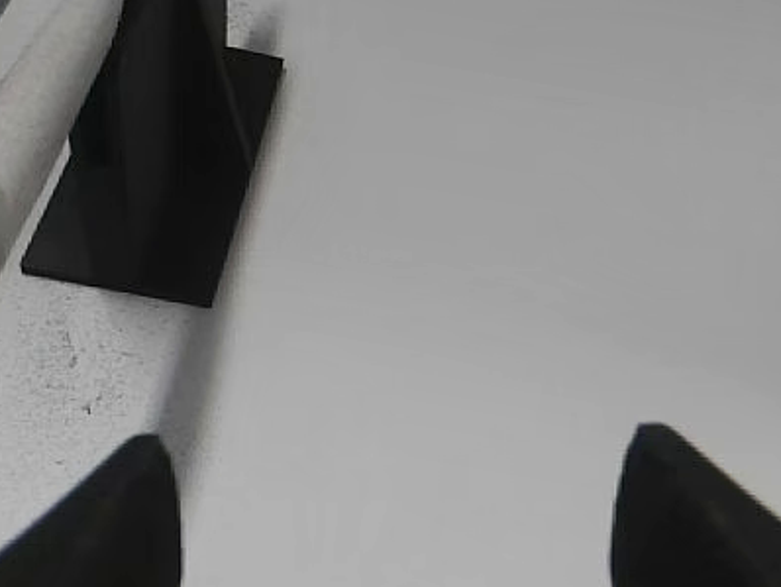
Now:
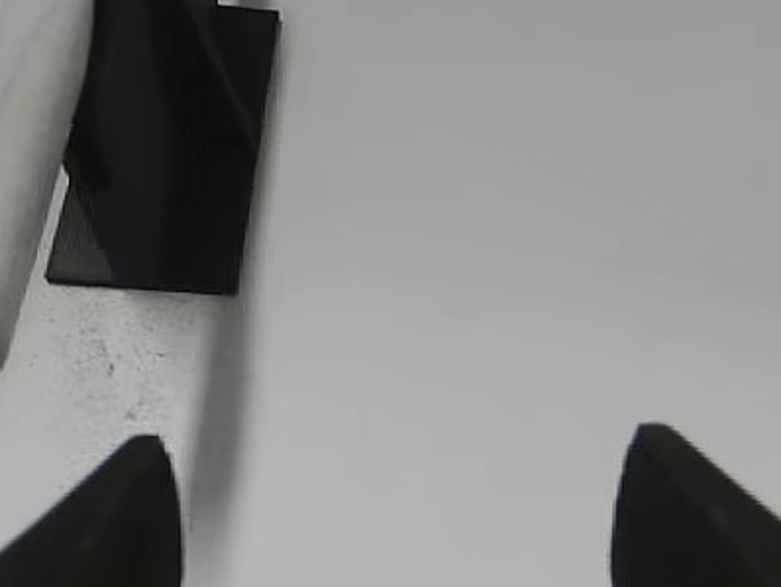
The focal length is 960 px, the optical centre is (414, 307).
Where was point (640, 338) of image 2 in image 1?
[603, 396]
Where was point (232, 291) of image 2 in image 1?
[208, 303]
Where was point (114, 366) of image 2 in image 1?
[77, 358]
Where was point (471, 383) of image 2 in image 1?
[436, 418]
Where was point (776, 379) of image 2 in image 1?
[731, 449]
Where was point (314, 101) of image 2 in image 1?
[308, 143]
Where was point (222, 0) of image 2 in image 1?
[230, 43]
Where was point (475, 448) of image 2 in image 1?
[435, 480]
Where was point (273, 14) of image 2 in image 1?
[278, 61]
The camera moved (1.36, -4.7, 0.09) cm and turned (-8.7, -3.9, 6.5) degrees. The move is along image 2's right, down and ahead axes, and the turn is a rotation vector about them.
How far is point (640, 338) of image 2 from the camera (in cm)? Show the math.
In image 1: (603, 396)
Lens distortion: small
Without the rotation = (603, 396) rotated by (8.7, 3.9, -6.5) degrees = (672, 224)
Shift in y = 224 − 338 = -114 px
Pixels from centre = 224 − 307 = -83 px
Depth = (focal length × move down − pixels from centre × move ahead) ÷ shift = (960 × (-4.7) − (-83) × 0.09) ÷ (-114) = (-4512 − (-7.47)) ÷ (-114) = -4504.53 ÷ (-114) = 39.5 cm
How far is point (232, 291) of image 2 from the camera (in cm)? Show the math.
In image 1: (208, 303)
Lens distortion: small
Without the rotation = (208, 303) rotated by (8.7, 3.9, -6.5) degrees = (266, 177)
Shift in y = 177 − 291 = -114 px
Pixels from centre = 177 − 307 = -130 px
Depth = (focal length × move down − pixels from centre × move ahead) ÷ shift = (960 × (-4.7) − (-130) × 0.09) ÷ (-114) = (-4512 − (-11.7)) ÷ (-114) = -4500.3 ÷ (-114) = 39.5 cm
